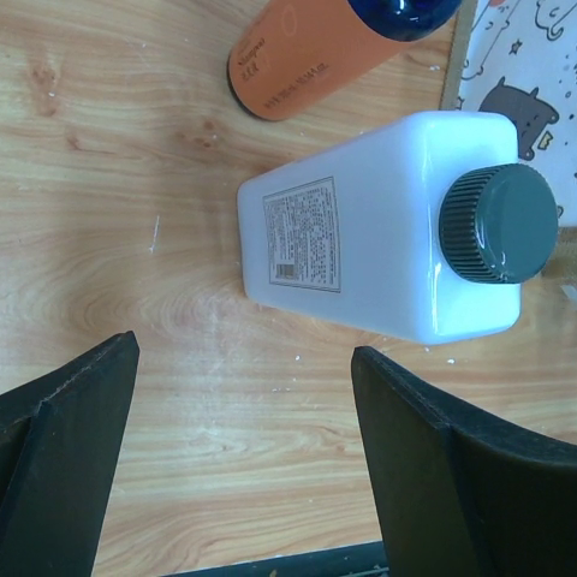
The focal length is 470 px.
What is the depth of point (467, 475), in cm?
7.3
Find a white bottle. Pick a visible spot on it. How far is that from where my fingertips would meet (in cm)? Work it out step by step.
Where the fingertips would meet: pixel (243, 351), depth ≈ 14.9 cm
White bottle: pixel (349, 241), depth ≈ 17.9 cm
Ahead = object depth - fingertip depth = 17.9 - 14.9 = 3.0 cm
Right of the fingertips ≈ 4.0 cm
Down from the fingertips ≈ -3.8 cm
Distance = √(ahead² + right² + down²) = √(3.0² + 4.0² + (-3.8)²) = 6.3 cm
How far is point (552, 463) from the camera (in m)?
0.059
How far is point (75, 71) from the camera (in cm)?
25.2
